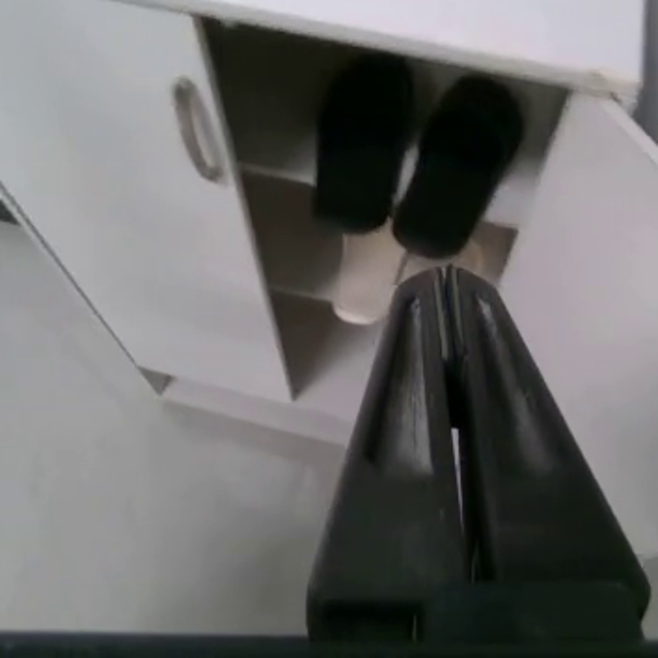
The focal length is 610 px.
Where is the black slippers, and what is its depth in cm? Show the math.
Location: (457, 164)
Endpoints: (420, 150), (494, 188)
Span in pixels = √((494 - 420)² + (188 - 150)²) = 83 px
Actual span ≈ 9.3 cm
Depth = focal length × actual span / span in pixels = 610 × 9.3 / 83 = 68.3 cm
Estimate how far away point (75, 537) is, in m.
1.09
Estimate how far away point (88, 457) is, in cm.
115.4
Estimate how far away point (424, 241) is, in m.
0.62
